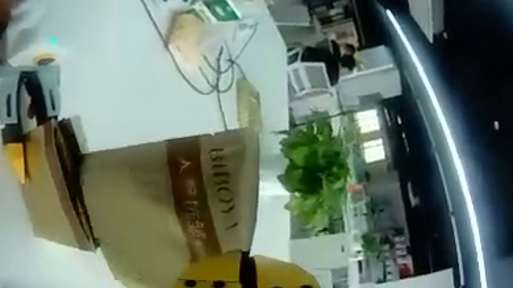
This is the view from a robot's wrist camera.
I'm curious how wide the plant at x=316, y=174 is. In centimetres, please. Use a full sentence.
In reality, the plant at x=316, y=174 is 20.5 cm wide.
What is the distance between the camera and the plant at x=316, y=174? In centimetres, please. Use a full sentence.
The estimated depth of the plant at x=316, y=174 from the camera is 80.3 cm.
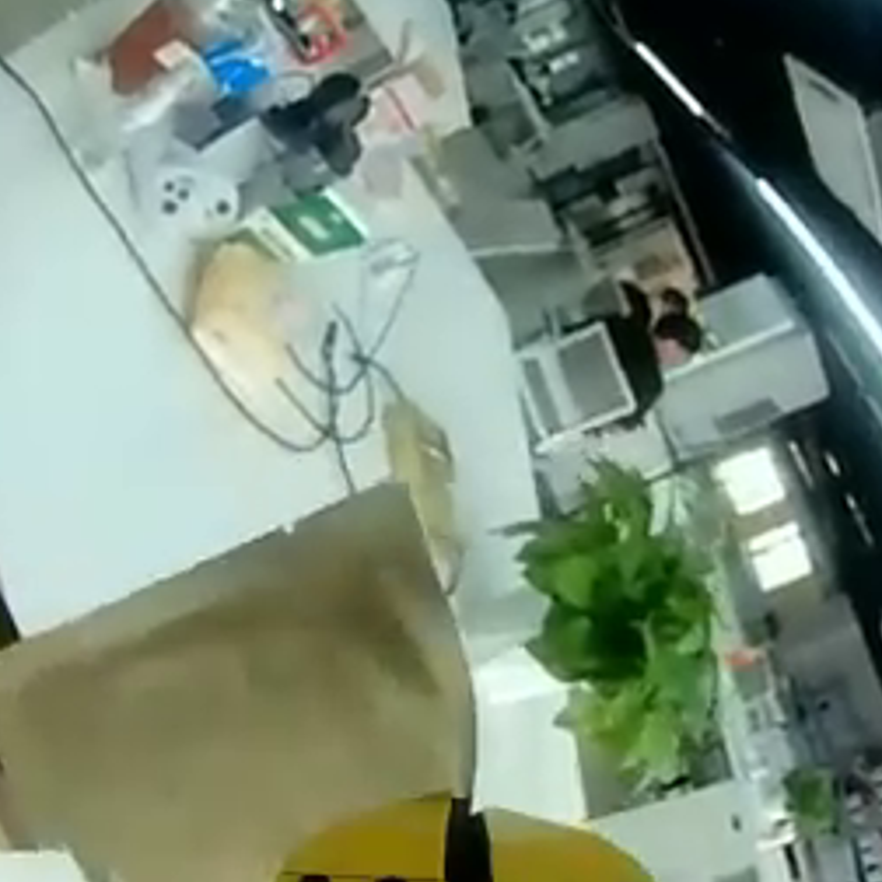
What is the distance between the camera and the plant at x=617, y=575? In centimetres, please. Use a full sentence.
The estimated depth of the plant at x=617, y=575 from the camera is 79.9 cm.
